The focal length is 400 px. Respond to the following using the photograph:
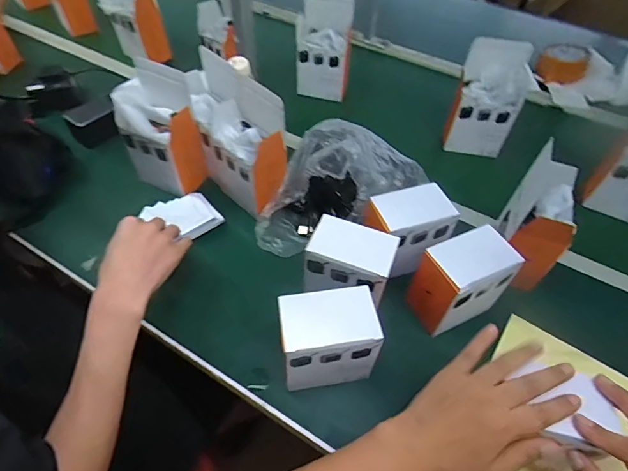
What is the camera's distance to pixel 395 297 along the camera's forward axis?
0.540 metres

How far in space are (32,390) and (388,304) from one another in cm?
40.2

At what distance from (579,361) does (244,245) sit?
470 millimetres

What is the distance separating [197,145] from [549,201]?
494mm

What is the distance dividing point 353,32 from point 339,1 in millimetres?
311

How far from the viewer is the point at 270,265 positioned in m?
0.564

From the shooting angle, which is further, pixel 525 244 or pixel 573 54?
pixel 573 54

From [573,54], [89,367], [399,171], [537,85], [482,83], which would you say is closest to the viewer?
[89,367]

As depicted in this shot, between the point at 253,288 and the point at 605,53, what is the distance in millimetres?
969

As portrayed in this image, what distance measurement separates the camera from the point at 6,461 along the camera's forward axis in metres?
0.312

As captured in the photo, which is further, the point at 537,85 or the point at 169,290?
the point at 537,85

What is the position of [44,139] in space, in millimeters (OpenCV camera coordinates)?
(-425, -152, 629)

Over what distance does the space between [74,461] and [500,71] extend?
76.4 centimetres

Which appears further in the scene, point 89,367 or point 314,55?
point 314,55

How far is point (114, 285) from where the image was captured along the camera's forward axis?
42.4cm

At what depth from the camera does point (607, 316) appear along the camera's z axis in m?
0.577

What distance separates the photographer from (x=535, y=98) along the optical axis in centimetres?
88.5

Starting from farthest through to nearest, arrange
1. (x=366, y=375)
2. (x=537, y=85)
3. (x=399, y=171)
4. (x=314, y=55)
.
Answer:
1. (x=537, y=85)
2. (x=314, y=55)
3. (x=399, y=171)
4. (x=366, y=375)

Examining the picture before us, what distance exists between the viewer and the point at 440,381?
36.9cm

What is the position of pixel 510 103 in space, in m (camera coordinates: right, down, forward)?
(0.331, -0.223, 0.670)

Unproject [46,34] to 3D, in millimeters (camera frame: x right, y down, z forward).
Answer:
(-625, -469, 929)

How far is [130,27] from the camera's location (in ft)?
2.728

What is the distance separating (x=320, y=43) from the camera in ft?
2.471
